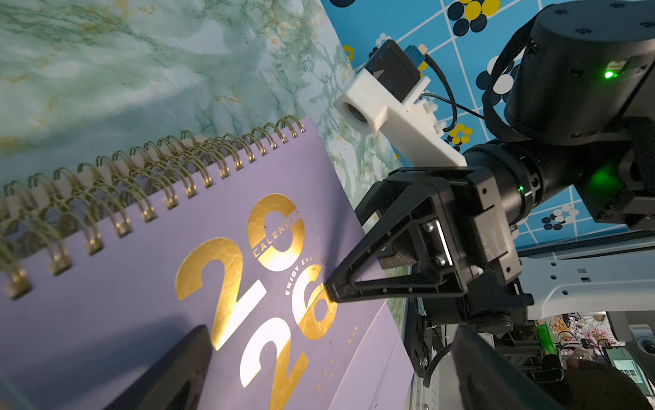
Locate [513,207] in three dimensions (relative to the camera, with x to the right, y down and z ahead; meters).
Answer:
(0.122, 0.001, 0.172)

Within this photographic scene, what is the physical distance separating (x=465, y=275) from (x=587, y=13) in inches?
6.14

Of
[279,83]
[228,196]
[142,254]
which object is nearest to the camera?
[142,254]

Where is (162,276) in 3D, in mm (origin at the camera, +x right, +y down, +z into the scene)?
(-62, 25, 100)

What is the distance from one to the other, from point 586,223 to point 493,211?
694mm

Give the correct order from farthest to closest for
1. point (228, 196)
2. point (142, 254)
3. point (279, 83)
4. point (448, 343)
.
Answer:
point (448, 343), point (279, 83), point (228, 196), point (142, 254)

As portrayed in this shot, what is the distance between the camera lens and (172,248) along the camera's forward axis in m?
0.104

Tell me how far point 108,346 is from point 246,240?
5.9 cm

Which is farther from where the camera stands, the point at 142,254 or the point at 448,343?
the point at 448,343

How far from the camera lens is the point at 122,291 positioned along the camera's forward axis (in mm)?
90

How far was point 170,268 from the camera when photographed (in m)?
0.102

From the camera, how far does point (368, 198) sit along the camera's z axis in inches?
8.07

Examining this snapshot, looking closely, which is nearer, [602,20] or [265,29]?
[602,20]

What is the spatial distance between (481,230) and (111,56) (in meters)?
0.241

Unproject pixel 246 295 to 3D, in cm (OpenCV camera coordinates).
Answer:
(-3.8, 3.9, 12.4)

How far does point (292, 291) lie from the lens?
146 millimetres

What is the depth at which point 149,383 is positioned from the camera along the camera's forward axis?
0.225 feet

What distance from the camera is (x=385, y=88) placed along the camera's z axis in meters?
0.152

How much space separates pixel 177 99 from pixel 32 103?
0.076 metres

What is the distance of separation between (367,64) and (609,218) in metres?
0.195

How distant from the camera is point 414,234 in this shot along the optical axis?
161 millimetres

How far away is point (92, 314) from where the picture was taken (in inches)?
3.29

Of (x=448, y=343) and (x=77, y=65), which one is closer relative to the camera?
(x=77, y=65)
